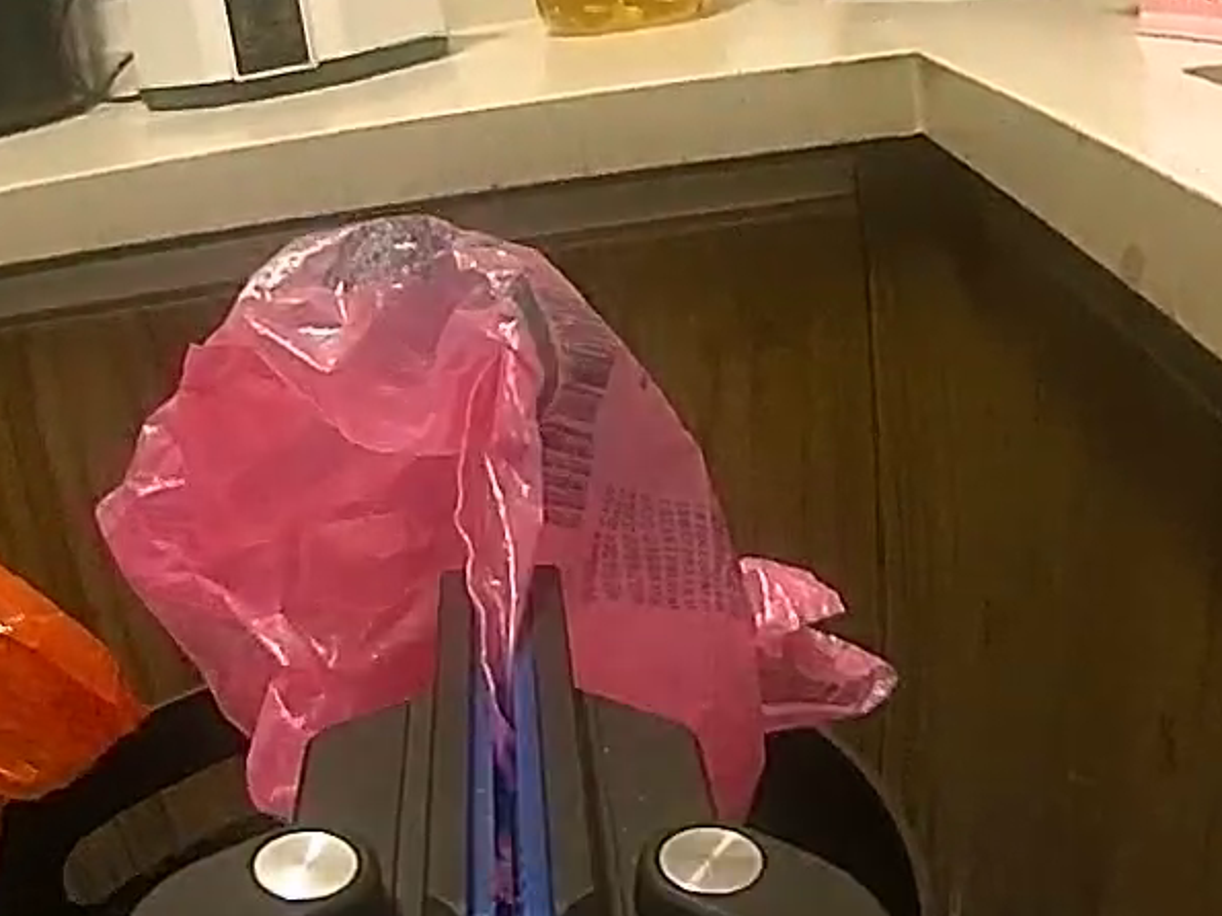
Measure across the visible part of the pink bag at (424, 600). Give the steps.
True size ≈ 6.3 cm
Edges: (249, 740), (672, 404)
Size in pixels = √((672 − 249)² + (740 − 404)²) = 540 px
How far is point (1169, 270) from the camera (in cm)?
36.3
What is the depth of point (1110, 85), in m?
0.52
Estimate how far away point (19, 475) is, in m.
0.82
